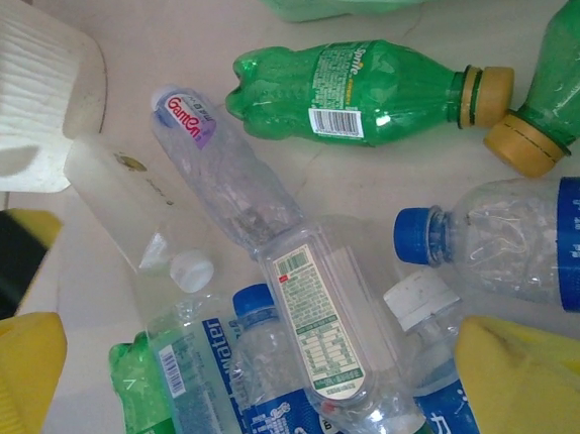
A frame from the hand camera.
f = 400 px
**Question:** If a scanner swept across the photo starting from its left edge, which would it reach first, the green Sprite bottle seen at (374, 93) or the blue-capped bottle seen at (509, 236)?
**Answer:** The green Sprite bottle.

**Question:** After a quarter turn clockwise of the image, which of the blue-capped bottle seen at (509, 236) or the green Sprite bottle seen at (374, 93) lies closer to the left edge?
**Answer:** The blue-capped bottle.

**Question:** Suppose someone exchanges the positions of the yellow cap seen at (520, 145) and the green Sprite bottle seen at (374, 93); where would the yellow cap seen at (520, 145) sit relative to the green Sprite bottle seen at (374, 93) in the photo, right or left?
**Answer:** Left.

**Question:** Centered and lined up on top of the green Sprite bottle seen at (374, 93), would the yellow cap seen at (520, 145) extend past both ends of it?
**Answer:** No.

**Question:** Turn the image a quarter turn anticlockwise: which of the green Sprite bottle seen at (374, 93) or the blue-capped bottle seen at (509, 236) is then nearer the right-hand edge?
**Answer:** The blue-capped bottle.

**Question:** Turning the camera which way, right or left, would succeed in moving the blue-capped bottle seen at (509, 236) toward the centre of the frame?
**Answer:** Right.

